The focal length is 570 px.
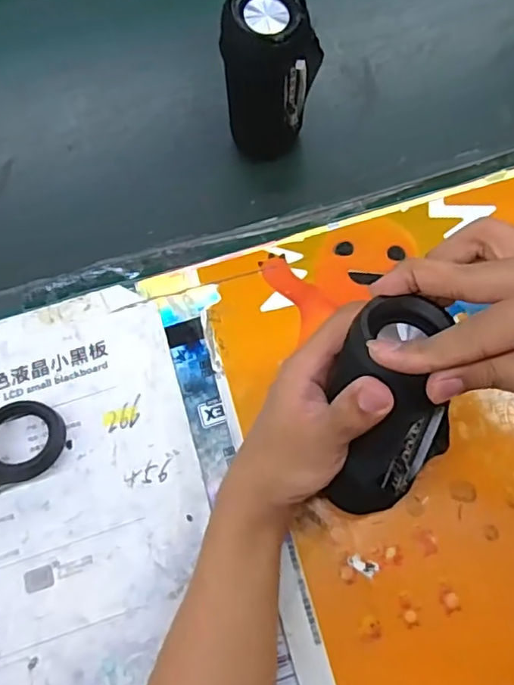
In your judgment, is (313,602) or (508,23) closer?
(313,602)

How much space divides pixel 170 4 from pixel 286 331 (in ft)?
1.329

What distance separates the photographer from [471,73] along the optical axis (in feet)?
1.780

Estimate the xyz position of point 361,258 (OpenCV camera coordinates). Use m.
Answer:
(0.089, -0.072, 0.473)

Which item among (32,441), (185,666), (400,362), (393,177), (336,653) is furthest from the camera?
(393,177)

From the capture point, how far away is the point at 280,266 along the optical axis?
0.477 metres

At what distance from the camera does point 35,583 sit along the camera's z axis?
0.423 m

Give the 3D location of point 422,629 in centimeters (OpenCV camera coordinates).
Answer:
(11.3, 19.3, 39.2)

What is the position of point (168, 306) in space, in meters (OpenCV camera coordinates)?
(-0.072, -0.031, 0.474)

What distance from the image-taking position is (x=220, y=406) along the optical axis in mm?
449

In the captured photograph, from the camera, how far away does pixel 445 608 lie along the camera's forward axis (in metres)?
0.394

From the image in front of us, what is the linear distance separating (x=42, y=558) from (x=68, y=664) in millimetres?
71

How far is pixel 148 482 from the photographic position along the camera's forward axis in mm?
434

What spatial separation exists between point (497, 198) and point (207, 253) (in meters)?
0.260

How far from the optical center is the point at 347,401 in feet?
0.975

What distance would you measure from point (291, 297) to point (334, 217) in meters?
0.085

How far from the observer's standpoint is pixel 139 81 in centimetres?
57.4

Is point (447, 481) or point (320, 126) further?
point (320, 126)

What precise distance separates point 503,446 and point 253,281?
9.27 inches

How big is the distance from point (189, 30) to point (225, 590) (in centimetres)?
53.7

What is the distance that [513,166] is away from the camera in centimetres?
49.3

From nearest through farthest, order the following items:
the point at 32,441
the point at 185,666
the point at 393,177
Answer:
the point at 185,666 → the point at 32,441 → the point at 393,177

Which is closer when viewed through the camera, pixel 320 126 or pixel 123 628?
pixel 123 628
